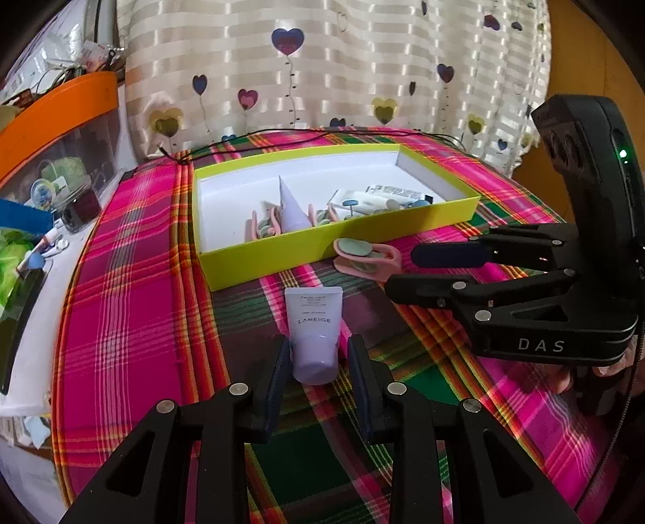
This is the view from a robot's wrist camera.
1. What's the z-distance of the lime-green cardboard tray at (335, 242) from the camera (inches)?
6.8
2. which is deeper the plaid-covered counter at (133, 323) or the small lilac plastic squeeze tube at (313, 337)
plaid-covered counter
3. Which is nearest the camera out of the spot at (413, 279) and the spot at (418, 140)?
spot at (413, 279)
4. Report the point-to-point distance between the plaid-covered counter at (133, 323) and the spot at (148, 143). Give it in inches.
15.4
5. What's the z-distance of the spot at (235, 413) from the camera (inches)?
2.7
